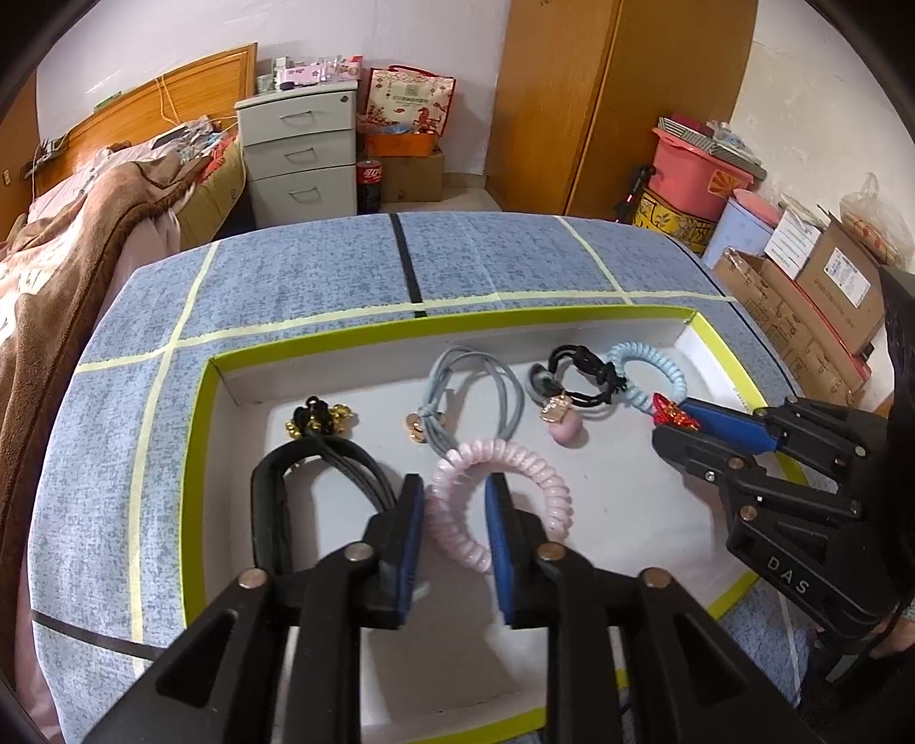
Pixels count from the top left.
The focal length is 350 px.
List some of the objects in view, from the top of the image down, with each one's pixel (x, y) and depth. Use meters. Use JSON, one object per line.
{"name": "gray drawer cabinet", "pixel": [299, 145], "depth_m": 0.846}
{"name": "cardboard box", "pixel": [405, 179], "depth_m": 1.267}
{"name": "pink plastic bucket", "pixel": [697, 183], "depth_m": 0.651}
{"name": "black hair tie", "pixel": [544, 384], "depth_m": 0.155}
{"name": "black hair tie", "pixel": [271, 529], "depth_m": 0.104}
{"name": "pink spiral hair tie", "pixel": [445, 530], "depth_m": 0.119}
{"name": "white shallow box", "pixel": [454, 666], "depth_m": 0.095}

